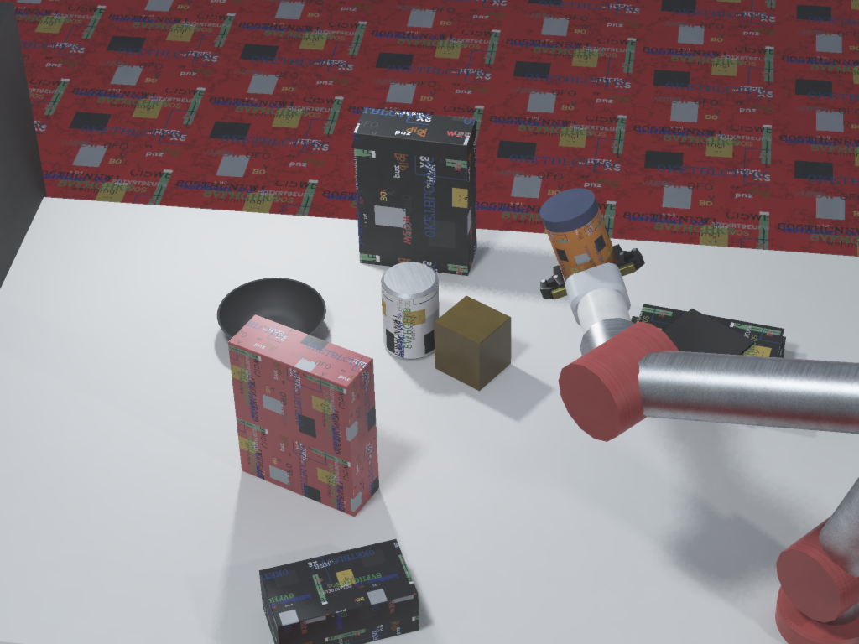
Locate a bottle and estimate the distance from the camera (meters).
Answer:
(577, 231), 2.326 meters

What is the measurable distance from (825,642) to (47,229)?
126.9 cm

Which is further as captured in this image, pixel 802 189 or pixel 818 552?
pixel 802 189

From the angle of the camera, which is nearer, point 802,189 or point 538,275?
point 538,275

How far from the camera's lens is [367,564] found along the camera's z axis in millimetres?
2331

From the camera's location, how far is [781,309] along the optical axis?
9.047ft

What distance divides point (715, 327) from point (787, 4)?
225.5cm

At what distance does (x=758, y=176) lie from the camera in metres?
4.233

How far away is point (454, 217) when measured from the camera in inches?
108.73

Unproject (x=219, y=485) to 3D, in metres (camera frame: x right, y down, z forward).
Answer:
(-0.257, 0.199, 2.522)

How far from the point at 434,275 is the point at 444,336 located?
0.082 m

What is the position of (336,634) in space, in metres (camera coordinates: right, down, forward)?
(-0.103, 0.348, 2.300)

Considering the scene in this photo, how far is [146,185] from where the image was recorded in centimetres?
424.7

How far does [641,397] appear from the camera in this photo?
2.128 metres

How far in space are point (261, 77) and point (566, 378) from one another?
8.248 ft

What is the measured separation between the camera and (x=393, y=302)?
2.633 metres

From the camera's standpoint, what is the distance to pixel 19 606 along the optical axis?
237.6 centimetres

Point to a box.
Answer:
(472, 342)

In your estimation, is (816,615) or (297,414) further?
(297,414)
